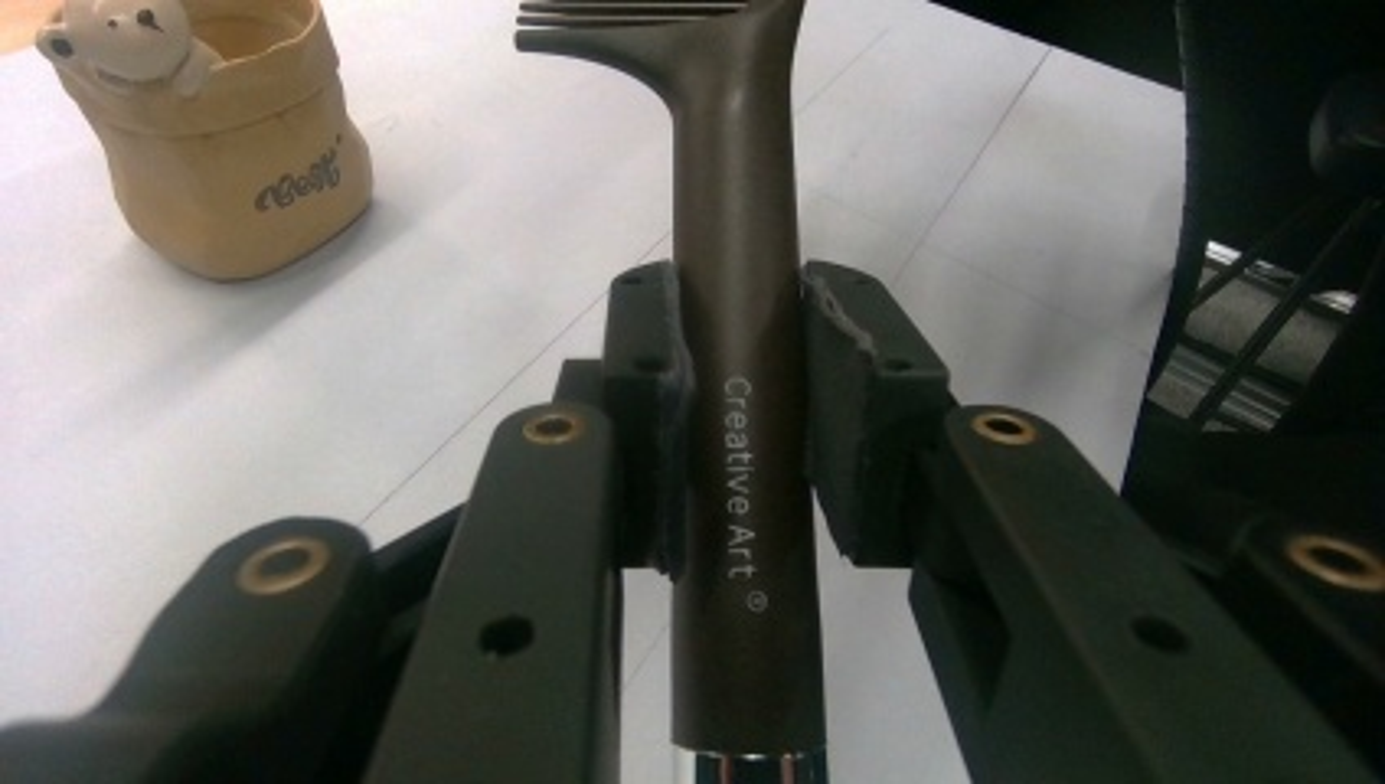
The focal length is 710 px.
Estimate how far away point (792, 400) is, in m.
0.097
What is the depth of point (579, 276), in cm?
28.3
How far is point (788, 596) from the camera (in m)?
0.092
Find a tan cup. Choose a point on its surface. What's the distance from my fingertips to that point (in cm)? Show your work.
Where the fingertips would meet: at (724, 361), depth ~ 10.8 cm
Tan cup: at (236, 161), depth ~ 22.6 cm
Ahead = object depth - fingertip depth = 22.6 - 10.8 = 11.8 cm
Right of the fingertips ~ -15.1 cm
Down from the fingertips ~ -7.0 cm
Distance = sqrt(ahead**2 + right**2 + down**2) = sqrt(11.8**2 + (-15.1)**2 + (-7.0)**2) = 20.4 cm
